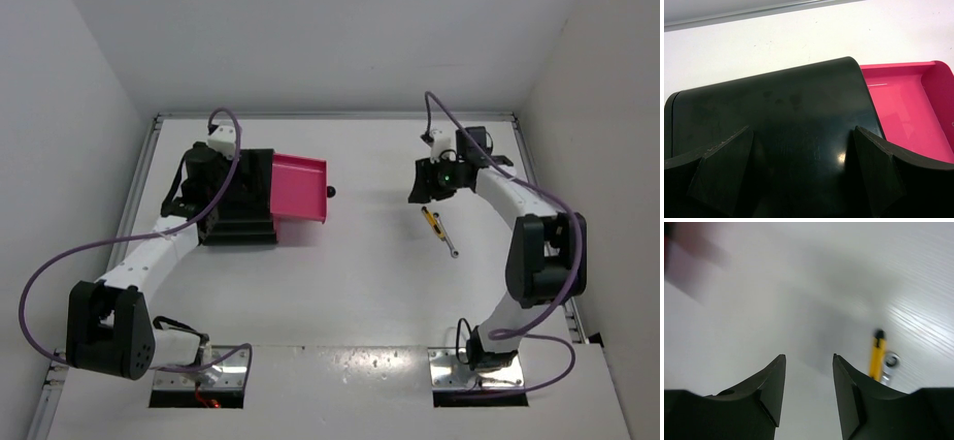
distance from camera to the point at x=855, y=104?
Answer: 6.4 inches
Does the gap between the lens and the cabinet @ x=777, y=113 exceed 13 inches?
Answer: no
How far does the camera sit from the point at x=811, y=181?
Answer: 5.7 inches
